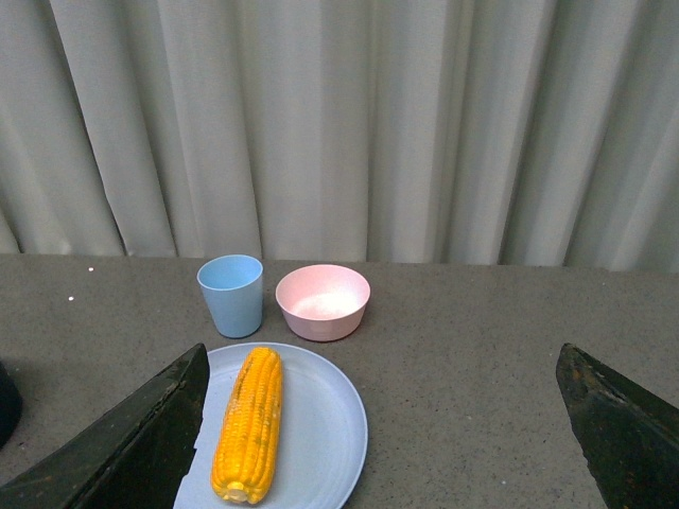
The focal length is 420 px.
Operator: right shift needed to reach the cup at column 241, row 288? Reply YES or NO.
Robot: NO.
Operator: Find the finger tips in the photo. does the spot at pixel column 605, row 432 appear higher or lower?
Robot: In the photo, the spot at pixel column 605, row 432 appears lower than the finger tips.
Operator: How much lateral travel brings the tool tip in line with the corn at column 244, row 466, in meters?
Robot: It's 0.08 m to the left.
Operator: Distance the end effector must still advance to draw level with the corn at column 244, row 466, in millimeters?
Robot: Around 124 mm forward.
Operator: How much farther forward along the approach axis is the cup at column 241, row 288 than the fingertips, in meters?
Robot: About 0.32 m along the axis.
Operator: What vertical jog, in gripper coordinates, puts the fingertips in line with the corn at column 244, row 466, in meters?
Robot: Move 0.23 m down.
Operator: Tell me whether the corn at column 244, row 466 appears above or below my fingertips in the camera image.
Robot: In the camera image, the corn at column 244, row 466 is below the fingertips.
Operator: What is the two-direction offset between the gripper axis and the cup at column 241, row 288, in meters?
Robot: It's 0.12 m to the left and 0.20 m down.
